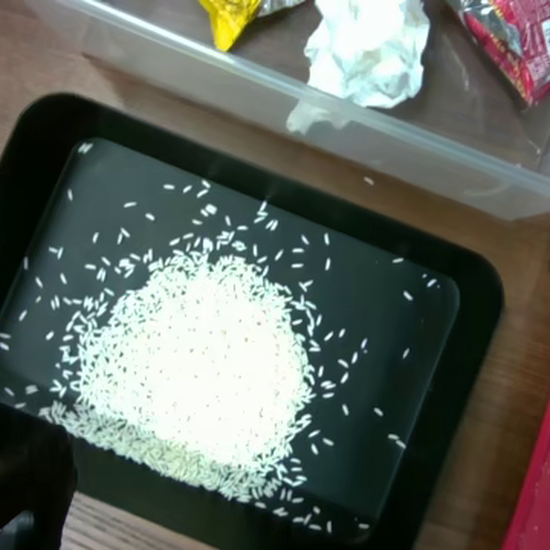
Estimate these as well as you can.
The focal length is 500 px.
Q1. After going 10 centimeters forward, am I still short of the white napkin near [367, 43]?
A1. Yes

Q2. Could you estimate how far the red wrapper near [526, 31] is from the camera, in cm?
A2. About 25.2 centimeters.

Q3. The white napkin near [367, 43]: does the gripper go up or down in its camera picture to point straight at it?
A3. Up, in its own frame.

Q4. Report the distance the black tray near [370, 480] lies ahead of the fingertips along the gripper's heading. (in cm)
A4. Roughly 13.3 centimeters.

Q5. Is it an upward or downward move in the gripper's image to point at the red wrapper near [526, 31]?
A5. Head up to aim at the red wrapper near [526, 31].

